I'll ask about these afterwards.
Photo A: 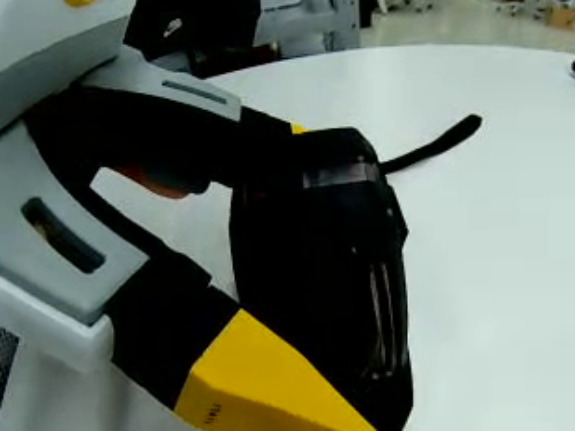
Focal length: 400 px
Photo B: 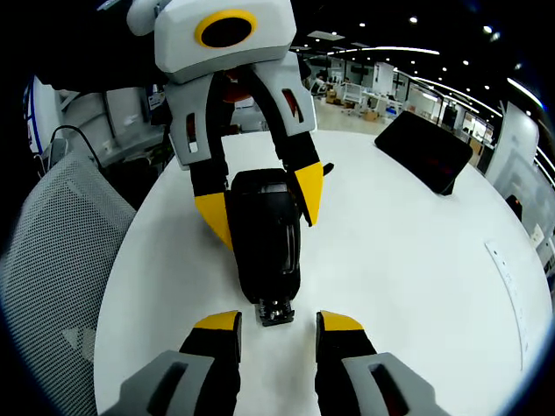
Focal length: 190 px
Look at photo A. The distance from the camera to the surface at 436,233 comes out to 185 millimetres.
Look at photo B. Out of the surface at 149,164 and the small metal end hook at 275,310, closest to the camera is the small metal end hook at 275,310.
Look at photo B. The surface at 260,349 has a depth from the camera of 108 millimetres.
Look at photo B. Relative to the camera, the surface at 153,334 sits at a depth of 106 millimetres.
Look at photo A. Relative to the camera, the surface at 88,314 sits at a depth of 80 millimetres.
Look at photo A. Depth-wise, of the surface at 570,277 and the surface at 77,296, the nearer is the surface at 77,296.
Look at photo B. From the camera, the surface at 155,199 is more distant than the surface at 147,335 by 165 millimetres.
